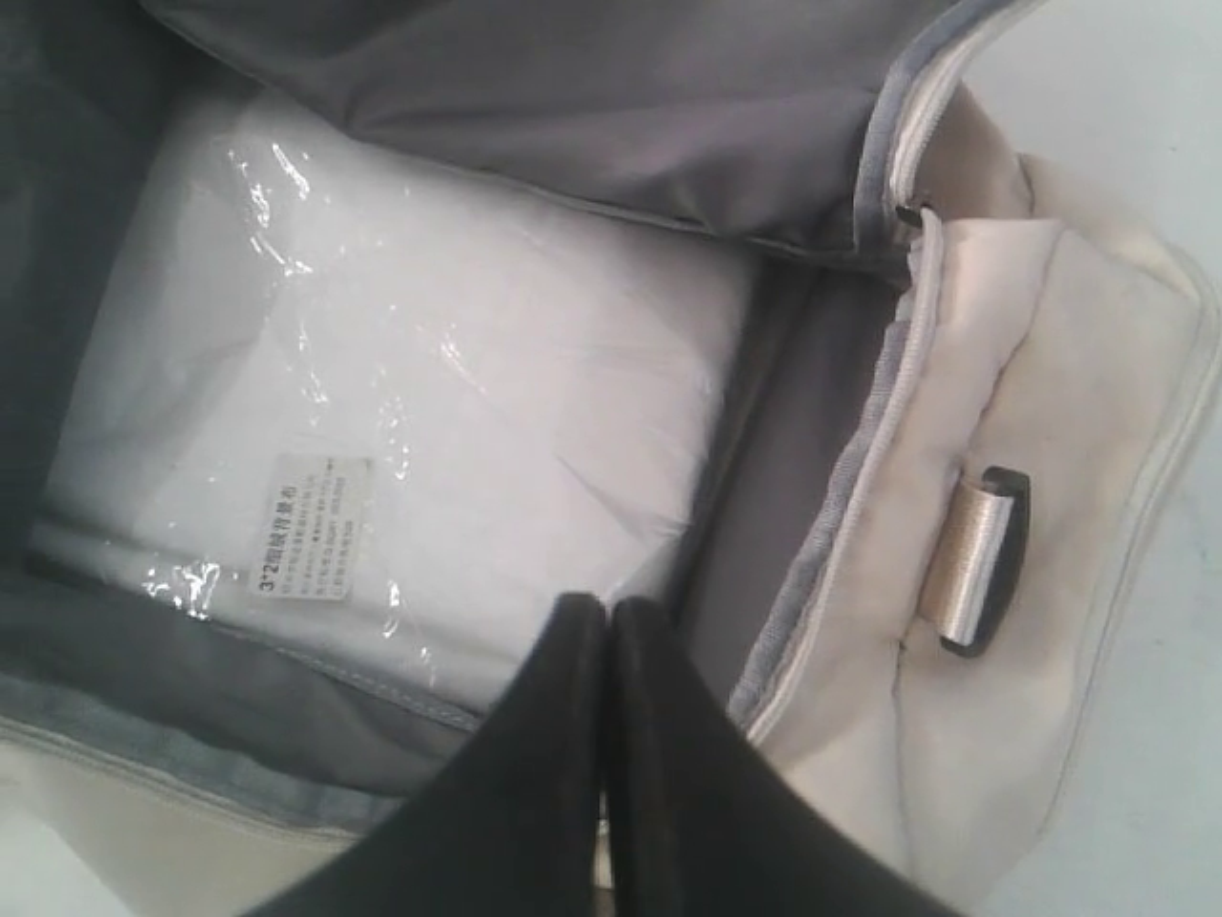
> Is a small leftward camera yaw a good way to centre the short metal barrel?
No.
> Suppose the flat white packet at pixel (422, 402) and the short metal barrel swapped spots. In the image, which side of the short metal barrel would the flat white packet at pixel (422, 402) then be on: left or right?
Right.
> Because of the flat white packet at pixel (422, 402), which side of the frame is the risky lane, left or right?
Left.
